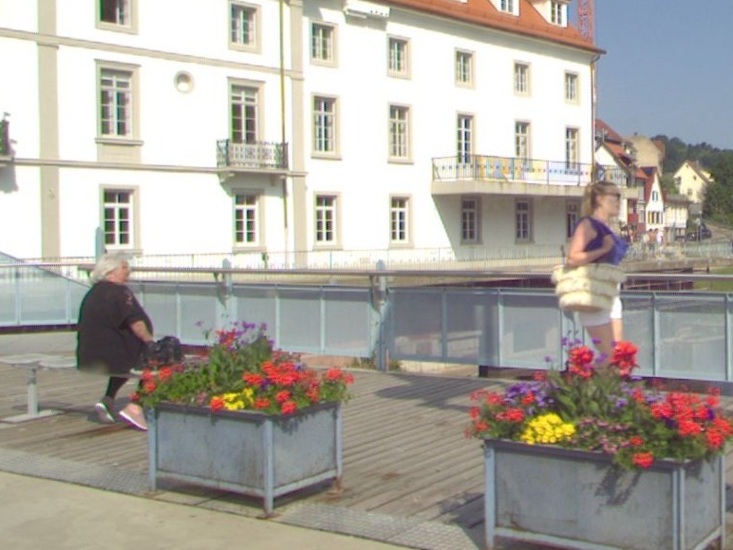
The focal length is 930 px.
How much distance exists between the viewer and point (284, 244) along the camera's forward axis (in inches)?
1377

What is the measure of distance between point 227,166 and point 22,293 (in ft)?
60.5

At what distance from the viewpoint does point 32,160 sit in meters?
29.5

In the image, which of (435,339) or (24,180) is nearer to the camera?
(435,339)

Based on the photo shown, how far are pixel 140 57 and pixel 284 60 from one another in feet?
17.3

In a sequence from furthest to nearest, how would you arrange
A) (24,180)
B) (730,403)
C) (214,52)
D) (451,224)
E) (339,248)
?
(451,224), (339,248), (214,52), (24,180), (730,403)

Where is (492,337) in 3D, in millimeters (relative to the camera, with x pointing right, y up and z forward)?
(1213, -586, 8938)

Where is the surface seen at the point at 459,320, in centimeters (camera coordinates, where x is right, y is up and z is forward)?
(92, -44, 917)

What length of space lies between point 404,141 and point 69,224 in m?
14.3

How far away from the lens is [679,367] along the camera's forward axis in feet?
25.2

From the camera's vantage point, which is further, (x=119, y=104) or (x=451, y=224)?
(x=451, y=224)

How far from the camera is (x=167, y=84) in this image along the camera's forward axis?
32103mm

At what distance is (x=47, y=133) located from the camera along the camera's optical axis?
97.9 feet

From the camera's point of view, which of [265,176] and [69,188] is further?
[265,176]

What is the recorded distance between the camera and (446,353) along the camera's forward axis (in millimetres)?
9254

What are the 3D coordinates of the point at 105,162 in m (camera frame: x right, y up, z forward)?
(-7.78, 3.36, 30.85)

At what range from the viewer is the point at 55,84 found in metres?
29.9

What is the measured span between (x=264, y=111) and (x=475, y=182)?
8808mm

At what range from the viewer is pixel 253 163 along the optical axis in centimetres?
3418

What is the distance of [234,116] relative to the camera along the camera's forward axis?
3364 cm

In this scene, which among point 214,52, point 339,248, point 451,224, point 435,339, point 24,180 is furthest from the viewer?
point 451,224

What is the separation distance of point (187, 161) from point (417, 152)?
10.4 m

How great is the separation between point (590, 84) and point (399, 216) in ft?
47.4
